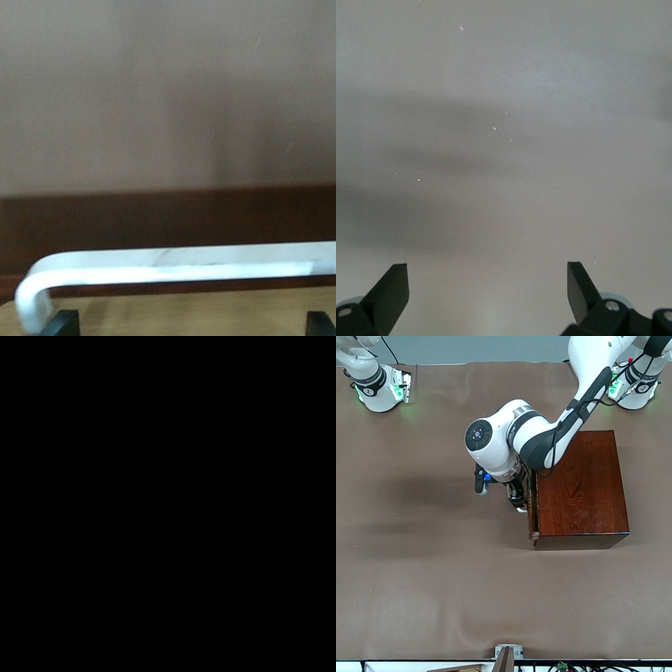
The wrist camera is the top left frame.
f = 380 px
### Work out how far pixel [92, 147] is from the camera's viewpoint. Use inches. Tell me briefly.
Close to 12 inches.

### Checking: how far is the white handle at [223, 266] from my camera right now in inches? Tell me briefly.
The depth is 6 inches.

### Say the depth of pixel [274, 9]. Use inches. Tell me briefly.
Somewhere near 10 inches.

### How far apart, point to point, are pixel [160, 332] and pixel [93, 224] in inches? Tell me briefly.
The distance is about 5 inches.

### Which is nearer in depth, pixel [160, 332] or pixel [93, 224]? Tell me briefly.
Pixel [160, 332], it seems.

